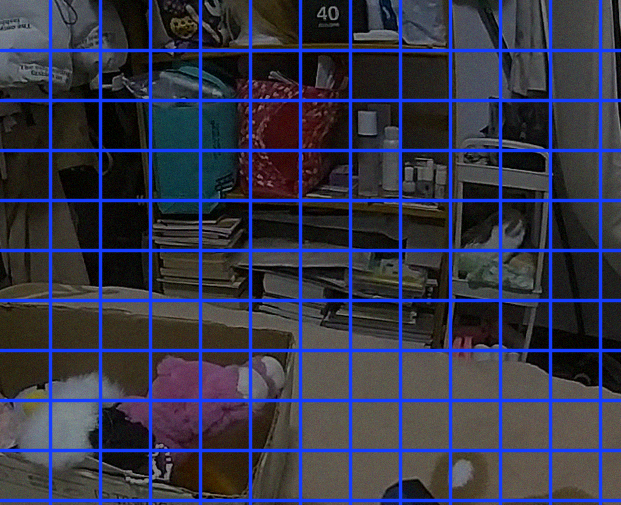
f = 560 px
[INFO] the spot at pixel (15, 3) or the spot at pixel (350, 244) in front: the spot at pixel (15, 3)
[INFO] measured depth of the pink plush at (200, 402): 26 cm
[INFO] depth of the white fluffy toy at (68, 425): 23 cm
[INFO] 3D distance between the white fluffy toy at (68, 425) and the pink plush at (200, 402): 6 cm
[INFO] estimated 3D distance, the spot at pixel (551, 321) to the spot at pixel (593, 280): 16 cm
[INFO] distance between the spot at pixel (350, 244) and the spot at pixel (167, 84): 53 cm
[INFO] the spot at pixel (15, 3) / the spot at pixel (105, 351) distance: 83 cm
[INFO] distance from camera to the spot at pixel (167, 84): 115 cm
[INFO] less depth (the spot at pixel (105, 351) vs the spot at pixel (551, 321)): the spot at pixel (105, 351)
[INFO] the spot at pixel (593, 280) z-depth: 132 cm
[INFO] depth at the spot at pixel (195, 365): 27 cm
